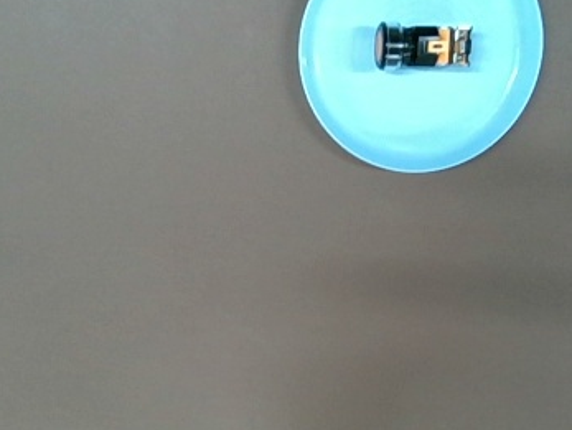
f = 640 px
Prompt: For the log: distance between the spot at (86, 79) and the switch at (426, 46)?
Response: Around 27.3cm.

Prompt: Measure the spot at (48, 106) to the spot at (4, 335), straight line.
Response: Around 21.9cm.

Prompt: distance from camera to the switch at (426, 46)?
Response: Around 47.2cm.

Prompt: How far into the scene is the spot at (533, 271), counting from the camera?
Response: Around 54.8cm.

